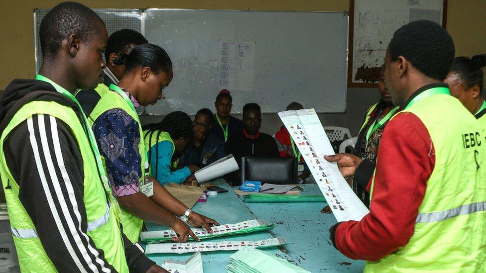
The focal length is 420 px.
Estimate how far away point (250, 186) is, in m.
2.820
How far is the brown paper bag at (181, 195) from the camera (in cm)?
239.8
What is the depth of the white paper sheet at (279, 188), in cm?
277.0
